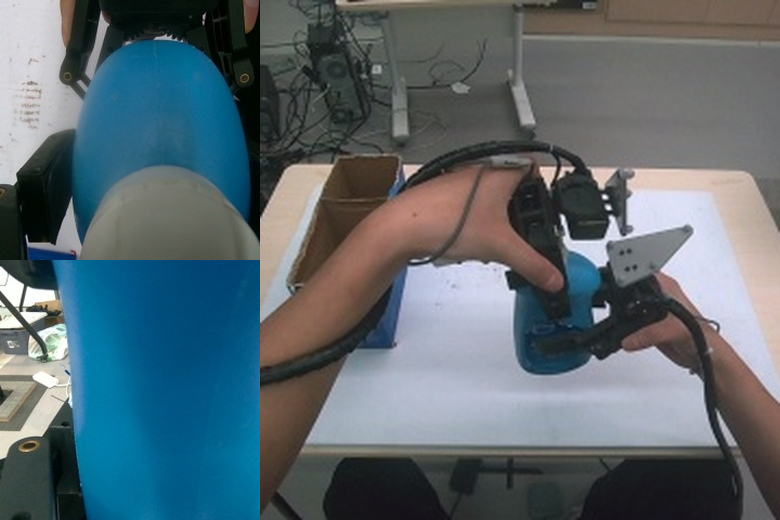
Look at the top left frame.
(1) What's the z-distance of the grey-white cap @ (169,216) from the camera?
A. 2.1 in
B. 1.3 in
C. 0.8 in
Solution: A
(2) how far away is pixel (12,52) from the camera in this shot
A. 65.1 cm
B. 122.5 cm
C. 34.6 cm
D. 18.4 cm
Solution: C
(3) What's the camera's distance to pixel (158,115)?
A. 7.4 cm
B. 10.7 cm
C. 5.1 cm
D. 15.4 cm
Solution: A
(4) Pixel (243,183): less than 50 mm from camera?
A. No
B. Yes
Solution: A
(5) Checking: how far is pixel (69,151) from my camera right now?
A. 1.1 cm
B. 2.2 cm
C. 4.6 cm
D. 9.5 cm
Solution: D
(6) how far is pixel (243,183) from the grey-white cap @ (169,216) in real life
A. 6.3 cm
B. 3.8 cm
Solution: B
